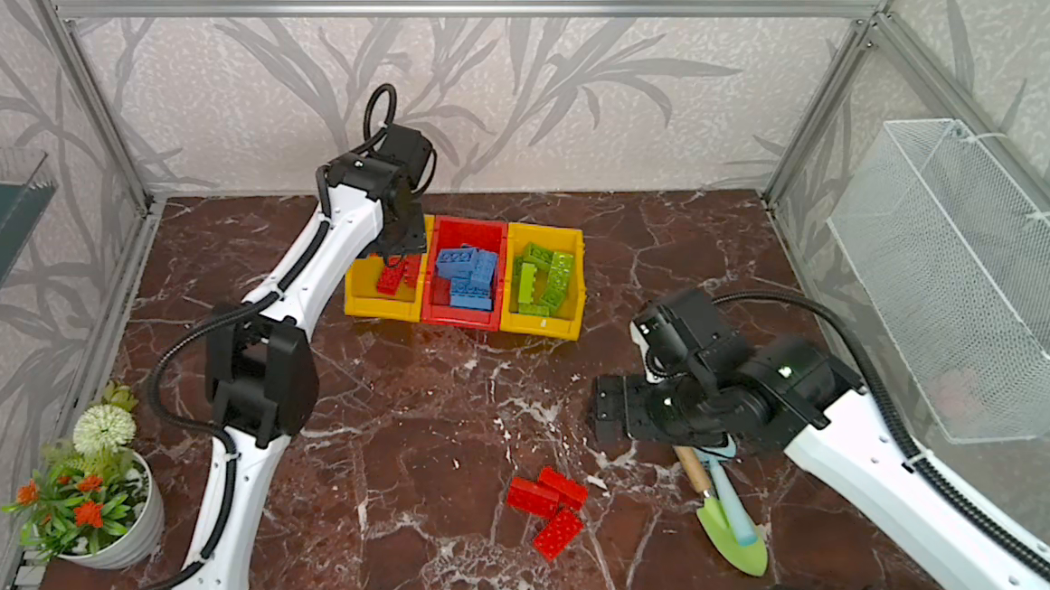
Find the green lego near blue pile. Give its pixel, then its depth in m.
(560, 271), 1.090 m
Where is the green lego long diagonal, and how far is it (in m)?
(526, 283), 1.048 m
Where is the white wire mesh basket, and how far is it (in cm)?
(993, 323), 65.0 cm
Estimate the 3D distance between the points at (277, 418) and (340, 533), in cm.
31.4
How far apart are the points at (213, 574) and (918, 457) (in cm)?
59.9
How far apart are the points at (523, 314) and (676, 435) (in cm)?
41.5
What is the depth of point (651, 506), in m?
0.871
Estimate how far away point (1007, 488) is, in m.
0.785
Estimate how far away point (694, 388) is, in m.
0.591
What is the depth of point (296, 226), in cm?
120.0
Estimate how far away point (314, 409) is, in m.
0.654
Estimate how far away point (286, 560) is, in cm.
82.9
